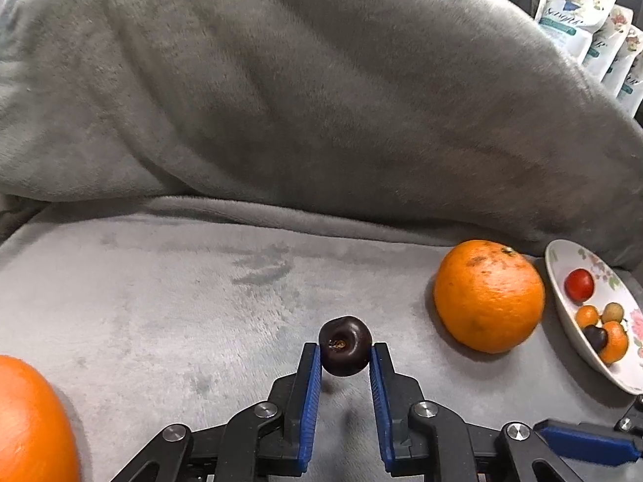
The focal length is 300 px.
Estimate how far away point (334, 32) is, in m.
0.117
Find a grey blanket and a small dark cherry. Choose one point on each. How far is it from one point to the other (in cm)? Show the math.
Grey blanket: pixel (165, 302), depth: about 14.3 cm
Small dark cherry: pixel (344, 352), depth: about 11.4 cm
Difference in the image plane: about 9.9 cm
Depth difference = 14.3 - 11.4 = 2.9 cm
Total distance = sqrt(difference in the image plane^2 + depth difference^2) = sqrt(9.9^2 + 2.9^2) = 10.3 cm
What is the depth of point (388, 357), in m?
0.109
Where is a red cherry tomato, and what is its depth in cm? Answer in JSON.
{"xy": [579, 283], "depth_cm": 22.5}
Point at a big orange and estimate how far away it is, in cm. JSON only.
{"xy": [490, 295], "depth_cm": 14.6}
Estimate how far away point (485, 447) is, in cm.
6.8
